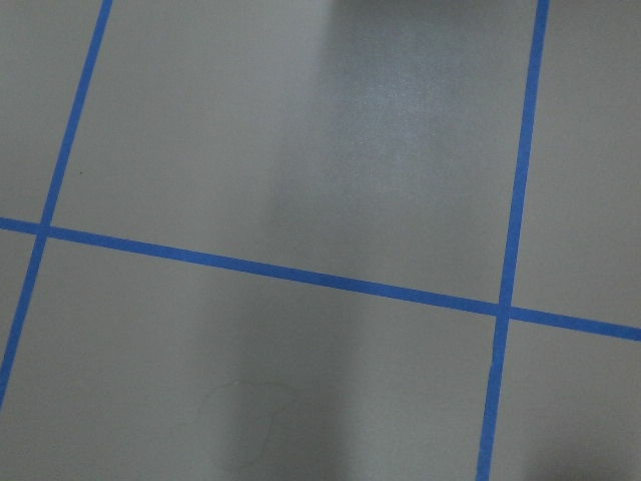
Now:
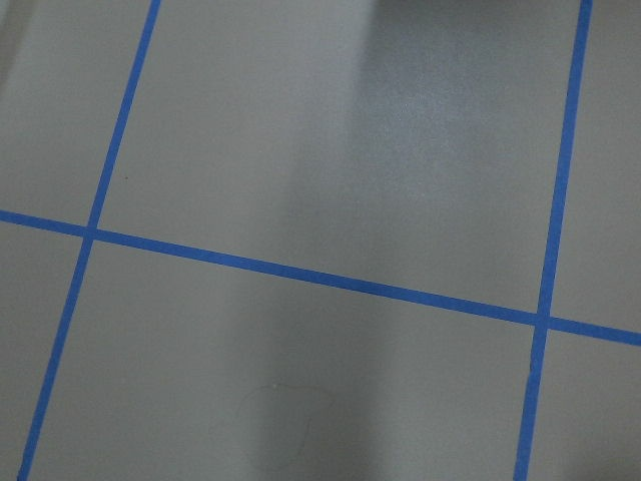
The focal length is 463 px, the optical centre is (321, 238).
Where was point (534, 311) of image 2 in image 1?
[496, 301]
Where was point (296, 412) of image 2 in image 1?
[260, 409]
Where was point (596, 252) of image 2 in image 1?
[555, 241]
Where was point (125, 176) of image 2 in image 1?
[80, 171]
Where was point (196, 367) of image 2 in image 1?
[157, 366]
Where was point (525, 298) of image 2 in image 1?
[487, 288]
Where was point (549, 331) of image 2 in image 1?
[510, 321]
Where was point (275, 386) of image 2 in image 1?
[238, 383]
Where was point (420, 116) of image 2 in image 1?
[381, 108]
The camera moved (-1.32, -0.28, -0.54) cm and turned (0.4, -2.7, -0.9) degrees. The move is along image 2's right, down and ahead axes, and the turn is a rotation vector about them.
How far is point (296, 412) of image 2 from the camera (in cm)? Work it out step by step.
Match in image 1: (260, 409)
Lens distortion: small
With the camera's turn undone = (260, 409) rotated by (-0.4, 2.7, 0.9) degrees = (279, 411)
Shift in x = 279 - 296 = -17 px
Pixels from centre = 279 - 321 = -42 px
Depth = (focal length * move right - pixels from centre * move ahead) / shift = (463 * (-1.32) - (-42) * (-0.54)) / (-17) = (-611.16 - 22.68) / (-17) = -633.84 / (-17) = 37.3 cm
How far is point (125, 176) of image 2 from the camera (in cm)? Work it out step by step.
Match in image 1: (80, 171)
Lens distortion: small
With the camera's turn undone = (80, 171) rotated by (-0.4, 2.7, 0.9) degrees = (108, 172)
Shift in x = 108 - 125 = -17 px
Pixels from centre = 108 - 321 = -213 px
Depth = (focal length * move right - pixels from centre * move ahead) / shift = (463 * (-1.32) - (-213) * (-0.54)) / (-17) = (-611.16 - 115.02) / (-17) = -726.18 / (-17) = 42.7 cm
